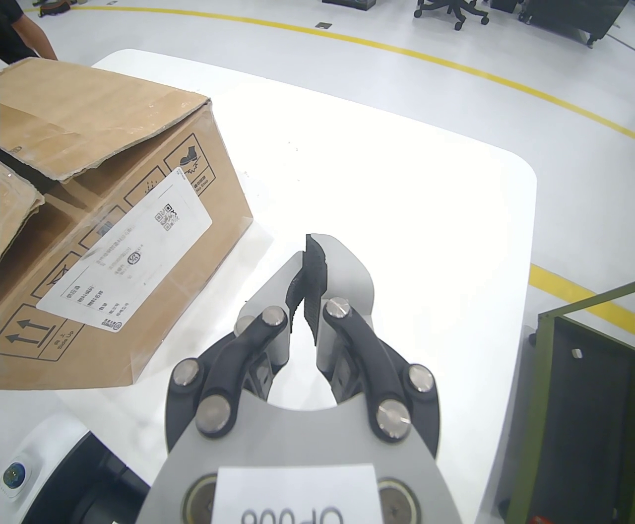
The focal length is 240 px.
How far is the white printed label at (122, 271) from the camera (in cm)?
17.6
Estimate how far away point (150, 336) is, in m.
0.240
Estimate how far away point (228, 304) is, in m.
0.276
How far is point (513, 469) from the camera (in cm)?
64.3
